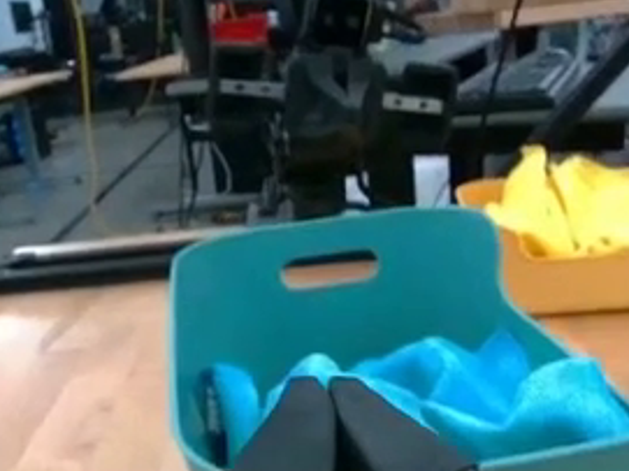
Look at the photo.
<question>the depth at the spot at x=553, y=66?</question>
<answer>138.3 cm</answer>
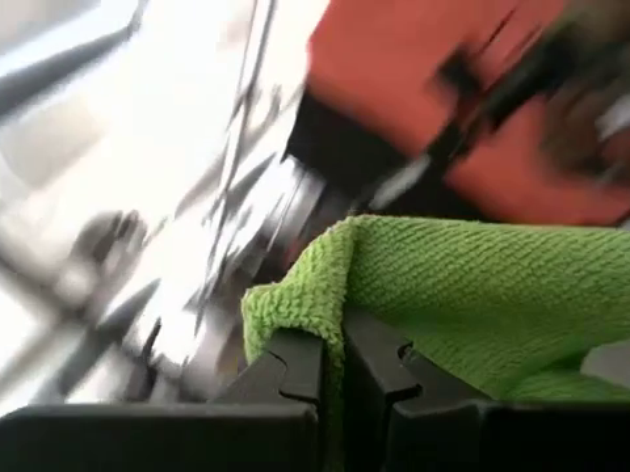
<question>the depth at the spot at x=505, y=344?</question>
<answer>12.6 cm</answer>
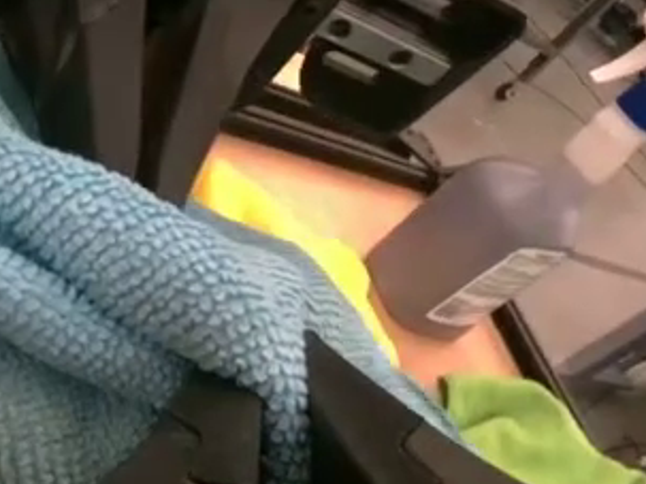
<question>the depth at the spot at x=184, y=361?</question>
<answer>9.0 cm</answer>
